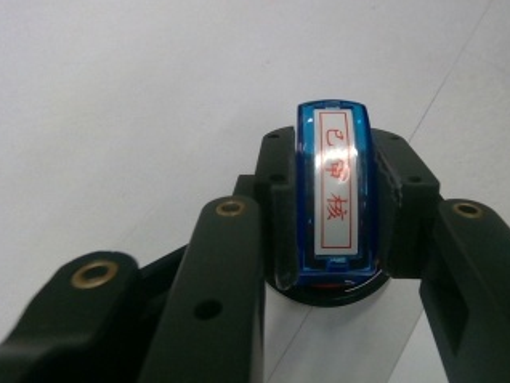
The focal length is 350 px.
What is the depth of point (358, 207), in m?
0.098
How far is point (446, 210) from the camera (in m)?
0.079
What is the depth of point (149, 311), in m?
0.065
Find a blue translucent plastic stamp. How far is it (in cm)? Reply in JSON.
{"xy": [335, 154], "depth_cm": 10.0}
